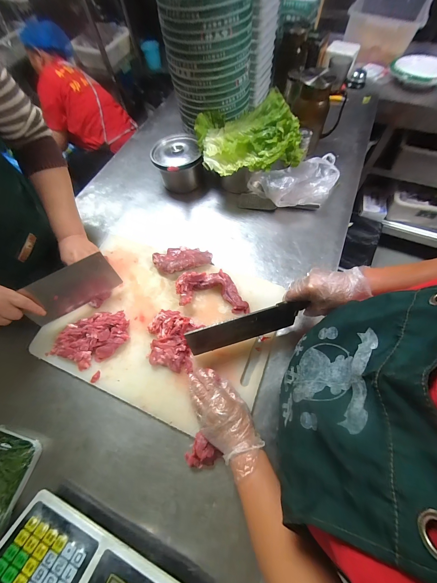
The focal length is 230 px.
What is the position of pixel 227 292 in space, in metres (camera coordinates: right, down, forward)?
(0.020, 0.002, 0.498)

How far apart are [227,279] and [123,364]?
10.92 inches

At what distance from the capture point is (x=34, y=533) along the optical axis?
13.07 inches

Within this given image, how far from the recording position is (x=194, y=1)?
0.52 m

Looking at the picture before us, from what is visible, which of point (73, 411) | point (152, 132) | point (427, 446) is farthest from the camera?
point (152, 132)

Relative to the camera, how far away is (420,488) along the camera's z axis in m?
0.14

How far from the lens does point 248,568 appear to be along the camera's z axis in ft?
1.11

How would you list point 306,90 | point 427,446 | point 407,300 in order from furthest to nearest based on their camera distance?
point 306,90
point 407,300
point 427,446

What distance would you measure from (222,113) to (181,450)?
815 mm

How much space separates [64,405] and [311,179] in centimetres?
81.5

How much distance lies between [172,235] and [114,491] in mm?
544

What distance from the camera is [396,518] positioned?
144 millimetres

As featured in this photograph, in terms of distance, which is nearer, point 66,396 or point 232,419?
point 232,419

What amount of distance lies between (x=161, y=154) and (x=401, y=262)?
169.6 centimetres

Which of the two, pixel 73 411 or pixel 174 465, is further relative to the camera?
pixel 73 411

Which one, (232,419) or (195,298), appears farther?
(195,298)

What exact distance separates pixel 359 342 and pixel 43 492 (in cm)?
52.5

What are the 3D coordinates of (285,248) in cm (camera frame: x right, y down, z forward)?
(16.8, -10.9, 57.2)

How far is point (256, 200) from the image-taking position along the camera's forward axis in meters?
0.64

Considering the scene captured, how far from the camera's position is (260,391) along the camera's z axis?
0.43 m

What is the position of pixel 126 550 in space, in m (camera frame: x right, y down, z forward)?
(-0.134, 0.376, 0.328)

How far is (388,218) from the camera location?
1434 millimetres

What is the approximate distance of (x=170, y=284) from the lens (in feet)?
1.75
